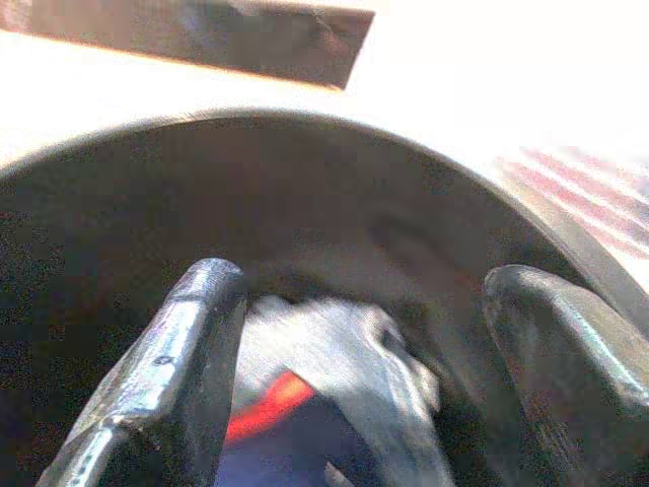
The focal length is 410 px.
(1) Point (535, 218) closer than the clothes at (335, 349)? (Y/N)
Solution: Y.
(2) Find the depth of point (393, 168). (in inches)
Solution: Its depth is about 6.8 inches.
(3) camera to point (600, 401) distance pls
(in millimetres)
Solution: I'd estimate 61 millimetres.
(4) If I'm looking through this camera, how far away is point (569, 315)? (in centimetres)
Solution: Approximately 7.0 centimetres.
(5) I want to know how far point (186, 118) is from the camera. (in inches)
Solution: It's 7.4 inches away.
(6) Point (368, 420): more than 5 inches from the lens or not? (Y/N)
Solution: Y.
